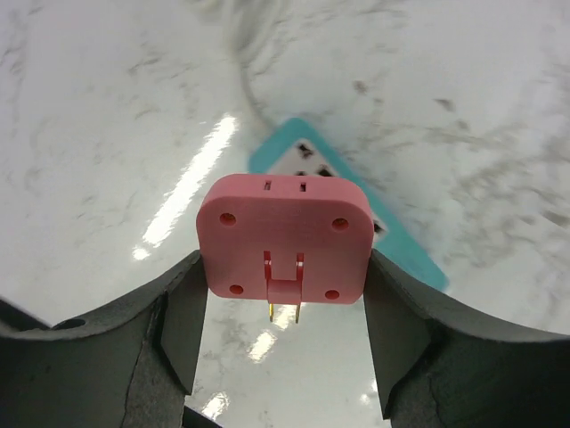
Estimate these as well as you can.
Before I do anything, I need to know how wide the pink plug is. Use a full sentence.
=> The physical width of the pink plug comes out to 6.3 cm.
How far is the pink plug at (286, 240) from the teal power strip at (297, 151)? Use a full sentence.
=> The actual distance between the pink plug at (286, 240) and the teal power strip at (297, 151) is close to 10.5 cm.
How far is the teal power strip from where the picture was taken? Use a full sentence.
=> From where the picture was taken, the teal power strip is about 21.8 cm away.
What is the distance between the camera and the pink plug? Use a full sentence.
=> Relative to the camera, the pink plug sits at a depth of 12.5 cm.
